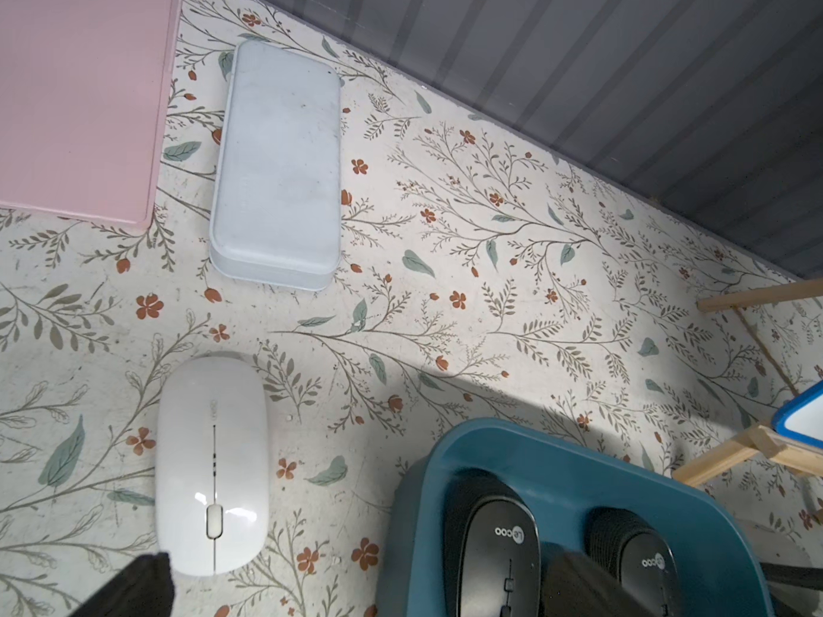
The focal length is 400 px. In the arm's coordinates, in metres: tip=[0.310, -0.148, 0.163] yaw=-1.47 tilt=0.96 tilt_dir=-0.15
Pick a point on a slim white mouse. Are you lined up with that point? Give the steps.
Slim white mouse: at (213, 464)
Going straight down, the gripper lands at: (265, 560)
Error right in the image ≈ -0.035 m
Error up in the image ≈ 0.043 m
Image right, in the arm's axes = (cos(yaw), sin(yaw)) = (cos(-1.47), sin(-1.47)) = (0.101, -0.995)
Image up, in the arm's axes = (-sin(yaw), cos(yaw)) = (0.995, 0.101)
Move = error right × image right + error up × image up = -0.035 × (0.101, -0.995) + 0.043 × (0.995, 0.101) = (0.039, 0.039) m
Target = tip + move = (0.310, -0.148) + (0.039, 0.039) = (0.349, -0.109) m
Length of the move = √(0.039² + 0.039²) = 0.055 m
Lined up (within 0.02 m)? 0.055 ≥ 0.02, so no
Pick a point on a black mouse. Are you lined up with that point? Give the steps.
Black mouse: at (491, 556)
Going straight down, the gripper lands at: (265, 560)
Error right in the image ≈ 0.128 m
Error up in the image ≈ 0.002 m
Image right, in the arm's axes = (cos(yaw), sin(yaw)) = (cos(-1.47), sin(-1.47)) = (0.101, -0.995)
Image up, in the arm's axes = (-sin(yaw), cos(yaw)) = (0.995, 0.101)
Move = error right × image right + error up × image up = 0.128 × (0.101, -0.995) + 0.002 × (0.995, 0.101) = (0.015, -0.127) m
Target = tip + move = (0.310, -0.148) + (0.015, -0.127) = (0.325, -0.275) m
Length of the move = √(0.015² + (-0.127)²) = 0.128 m
Lined up (within 0.02 m)? 0.128 ≥ 0.02, so no
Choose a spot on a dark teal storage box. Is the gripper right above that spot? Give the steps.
Dark teal storage box: at (565, 479)
Going straight down, the gripper lands at: (265, 560)
Error right in the image ≈ 0.194 m
Error up in the image ≈ 0.046 m
Image right, in the arm's axes = (cos(yaw), sin(yaw)) = (cos(-1.47), sin(-1.47)) = (0.101, -0.995)
Image up, in the arm's axes = (-sin(yaw), cos(yaw)) = (0.995, 0.101)
Move = error right × image right + error up × image up = 0.194 × (0.101, -0.995) + 0.046 × (0.995, 0.101) = (0.065, -0.188) m
Target = tip + move = (0.310, -0.148) + (0.065, -0.188) = (0.375, -0.336) m
Length of the move = √(0.065² + (-0.188)²) = 0.199 m
Lined up (within 0.02 m)? 0.199 ≥ 0.02, so no
